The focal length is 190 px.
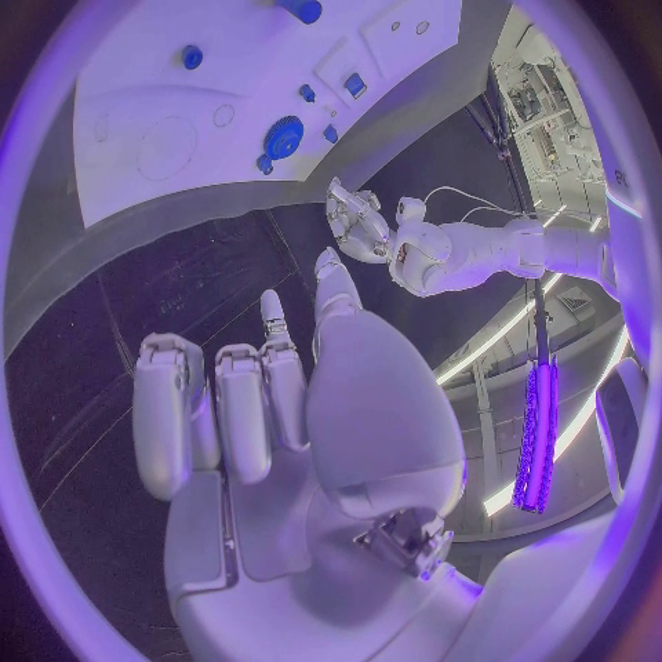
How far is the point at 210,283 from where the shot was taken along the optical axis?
0.67 meters

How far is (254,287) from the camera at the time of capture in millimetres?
788

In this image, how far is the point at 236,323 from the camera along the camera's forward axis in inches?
29.16

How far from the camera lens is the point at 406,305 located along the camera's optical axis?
3.564 feet

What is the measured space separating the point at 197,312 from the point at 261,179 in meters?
0.56

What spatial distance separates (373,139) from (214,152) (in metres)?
0.40

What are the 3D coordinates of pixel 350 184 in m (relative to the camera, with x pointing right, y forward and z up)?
(0.097, 0.600, 0.434)

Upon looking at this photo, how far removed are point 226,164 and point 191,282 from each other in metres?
0.59

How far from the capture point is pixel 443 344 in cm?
112.6

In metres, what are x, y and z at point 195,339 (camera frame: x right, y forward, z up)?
(-0.512, 0.629, -0.028)

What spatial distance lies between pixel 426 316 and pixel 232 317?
1.11 metres

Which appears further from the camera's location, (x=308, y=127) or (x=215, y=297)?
(x=215, y=297)

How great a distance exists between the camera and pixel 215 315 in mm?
690

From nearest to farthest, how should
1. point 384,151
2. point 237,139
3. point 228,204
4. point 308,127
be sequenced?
1. point 237,139
2. point 308,127
3. point 228,204
4. point 384,151

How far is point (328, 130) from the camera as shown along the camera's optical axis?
0.25m

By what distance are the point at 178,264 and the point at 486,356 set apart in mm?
3717

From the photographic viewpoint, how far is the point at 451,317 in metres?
1.06

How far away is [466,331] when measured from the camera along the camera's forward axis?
42.36 inches

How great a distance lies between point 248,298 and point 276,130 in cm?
65.4

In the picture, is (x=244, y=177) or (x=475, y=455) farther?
(x=475, y=455)

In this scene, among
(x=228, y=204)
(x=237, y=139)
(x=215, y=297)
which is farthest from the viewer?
(x=215, y=297)

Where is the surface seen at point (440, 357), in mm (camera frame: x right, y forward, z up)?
(819, 1160, -152)

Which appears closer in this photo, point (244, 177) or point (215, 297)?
point (244, 177)
